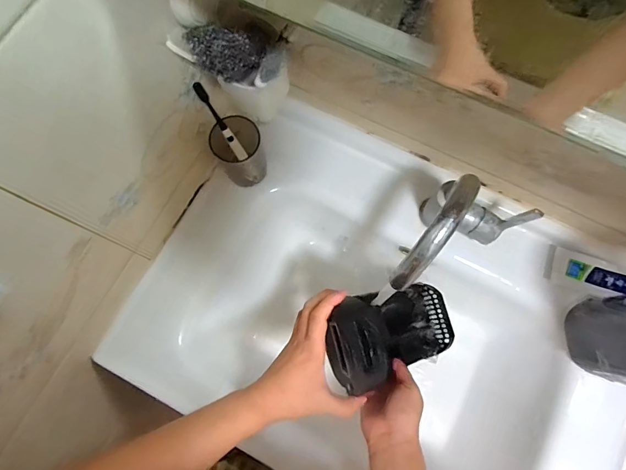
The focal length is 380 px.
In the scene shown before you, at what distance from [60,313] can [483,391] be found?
0.619 m

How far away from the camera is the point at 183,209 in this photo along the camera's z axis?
590 mm

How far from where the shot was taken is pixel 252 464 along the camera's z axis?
59.3 cm

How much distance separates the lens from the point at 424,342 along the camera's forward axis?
0.533 metres

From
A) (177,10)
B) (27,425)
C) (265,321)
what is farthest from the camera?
(265,321)

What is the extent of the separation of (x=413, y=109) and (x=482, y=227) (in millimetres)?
185

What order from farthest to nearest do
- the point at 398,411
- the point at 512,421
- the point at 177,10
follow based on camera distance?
the point at 512,421 → the point at 398,411 → the point at 177,10

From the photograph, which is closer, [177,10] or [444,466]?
[177,10]

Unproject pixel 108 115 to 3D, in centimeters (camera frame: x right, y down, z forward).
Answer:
(-20.2, -11.8, 37.6)

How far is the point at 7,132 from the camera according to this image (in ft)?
0.973

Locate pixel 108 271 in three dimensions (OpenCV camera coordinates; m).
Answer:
(-0.265, 0.047, 0.492)

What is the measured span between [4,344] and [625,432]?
0.750 m

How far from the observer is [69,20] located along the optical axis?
297 mm

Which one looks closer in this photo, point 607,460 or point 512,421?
point 607,460

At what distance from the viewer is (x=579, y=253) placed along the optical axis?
0.550 metres

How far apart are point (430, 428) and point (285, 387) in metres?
0.362

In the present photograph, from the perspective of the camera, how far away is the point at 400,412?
0.439 m

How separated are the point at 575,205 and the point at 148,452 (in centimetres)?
60.9

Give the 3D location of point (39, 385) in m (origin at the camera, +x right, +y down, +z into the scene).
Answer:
(-0.342, 0.189, 0.477)

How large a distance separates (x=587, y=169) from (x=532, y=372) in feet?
1.026

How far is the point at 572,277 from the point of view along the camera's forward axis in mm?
544

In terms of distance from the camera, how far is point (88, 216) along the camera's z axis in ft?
1.369
